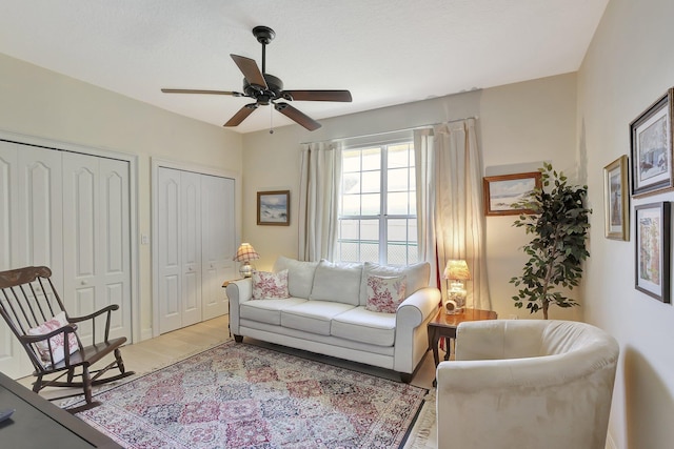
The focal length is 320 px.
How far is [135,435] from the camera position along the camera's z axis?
2.02 m

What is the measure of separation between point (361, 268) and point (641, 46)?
2741mm

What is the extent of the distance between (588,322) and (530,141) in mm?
1677

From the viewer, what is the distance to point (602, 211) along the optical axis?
2.07 meters

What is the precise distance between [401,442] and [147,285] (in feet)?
10.6

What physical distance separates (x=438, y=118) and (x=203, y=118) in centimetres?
299

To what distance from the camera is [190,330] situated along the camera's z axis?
403 centimetres

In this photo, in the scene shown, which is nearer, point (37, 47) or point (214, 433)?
point (214, 433)

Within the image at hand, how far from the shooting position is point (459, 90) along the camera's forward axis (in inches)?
130

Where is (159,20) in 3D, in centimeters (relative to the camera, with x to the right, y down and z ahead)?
(-122, -141, 219)

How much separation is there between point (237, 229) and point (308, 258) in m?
1.37

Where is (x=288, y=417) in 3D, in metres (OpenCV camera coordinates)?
(-0.34, 1.35, 2.22)

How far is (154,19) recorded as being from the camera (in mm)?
2182

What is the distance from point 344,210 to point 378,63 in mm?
1878

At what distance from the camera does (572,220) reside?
2.52 metres

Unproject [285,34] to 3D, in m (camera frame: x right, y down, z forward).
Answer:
(-0.37, -1.40, 2.33)

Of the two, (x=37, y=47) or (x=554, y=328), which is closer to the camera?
(x=554, y=328)

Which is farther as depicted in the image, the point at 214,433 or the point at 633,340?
the point at 214,433

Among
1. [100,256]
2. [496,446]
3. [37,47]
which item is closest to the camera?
[496,446]

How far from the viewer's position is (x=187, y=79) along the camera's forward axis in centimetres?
306

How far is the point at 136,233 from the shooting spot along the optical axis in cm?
363

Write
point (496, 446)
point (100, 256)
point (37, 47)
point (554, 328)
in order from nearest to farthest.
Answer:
point (496, 446)
point (554, 328)
point (37, 47)
point (100, 256)

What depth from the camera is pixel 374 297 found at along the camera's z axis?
10.5ft
